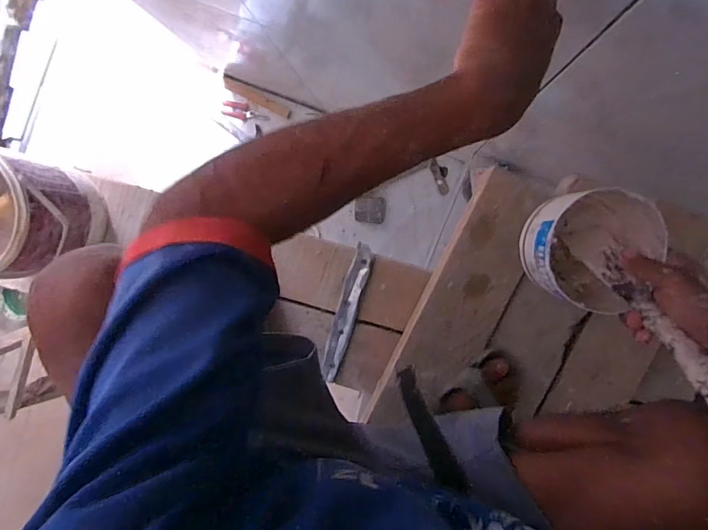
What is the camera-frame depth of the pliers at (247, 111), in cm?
147.3
